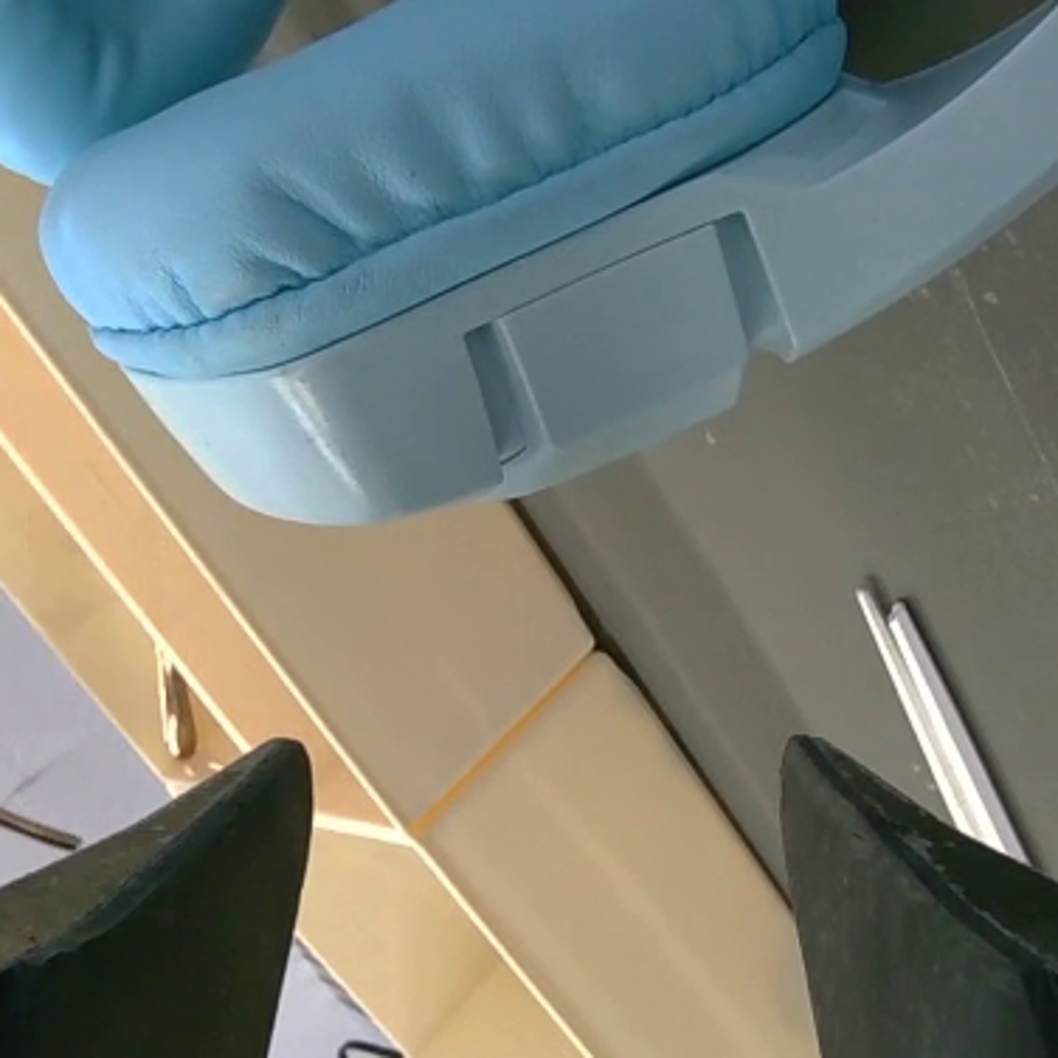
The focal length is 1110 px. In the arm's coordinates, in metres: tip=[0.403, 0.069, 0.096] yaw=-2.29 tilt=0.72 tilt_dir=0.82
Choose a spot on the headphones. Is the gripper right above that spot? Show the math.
Headphones: pixel (443, 257)
Going straight down, the gripper lands at: (859, 458)
Offset right in the picture ≈ -0.009 m
Offset up in the picture ≈ 0.072 m
Picture right, in the arm's axes = (cos(yaw), sin(yaw)) = (cos(-2.29), sin(-2.29)) = (-0.659, -0.752)
Picture up, in the arm's axes = (-sin(yaw), cos(yaw)) = (0.752, -0.659)
Move = offset right × picture right + offset up × picture up = -0.009 × (-0.659, -0.752) + 0.072 × (0.752, -0.659) = (0.060, -0.041) m
Target = tip + move = (0.403, 0.069) + (0.060, -0.041) = (0.463, 0.028) m
Length of the move = √(0.060² + (-0.041)²) = 0.073 m
Lined up (within 0.02 m)? 0.073 ≥ 0.02, so no
